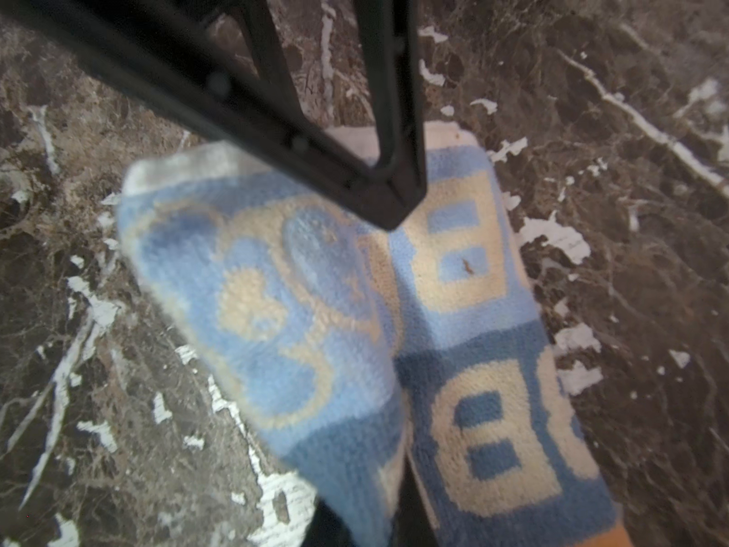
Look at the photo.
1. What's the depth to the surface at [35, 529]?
12 cm
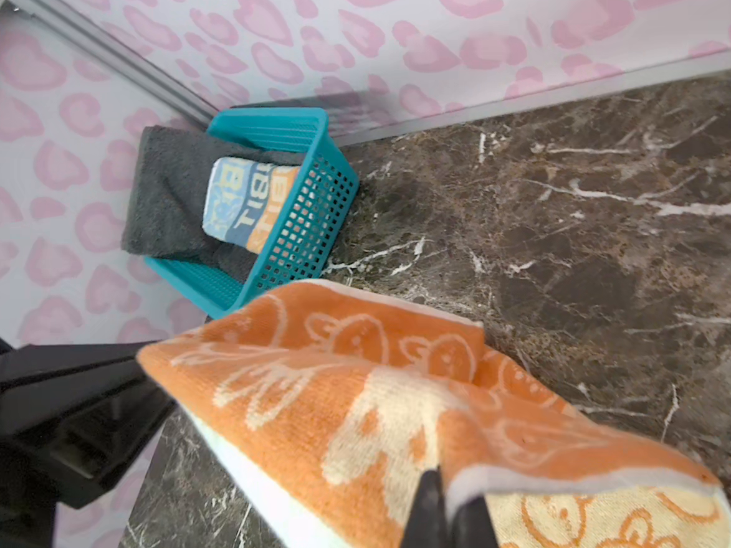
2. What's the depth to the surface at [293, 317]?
25 cm
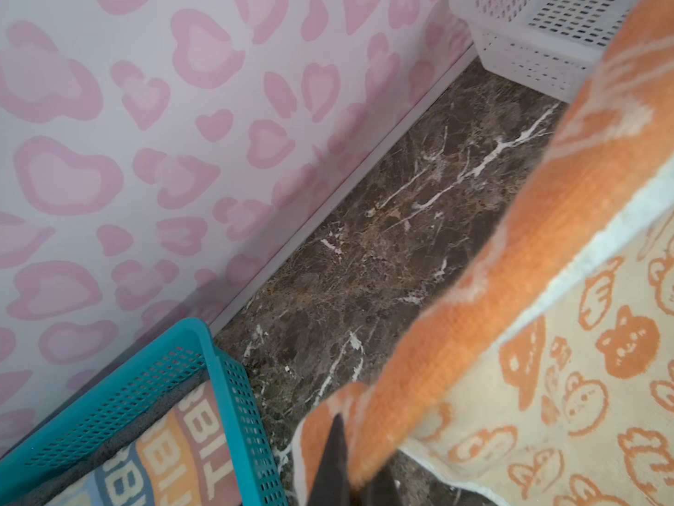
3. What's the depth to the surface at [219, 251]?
43 cm
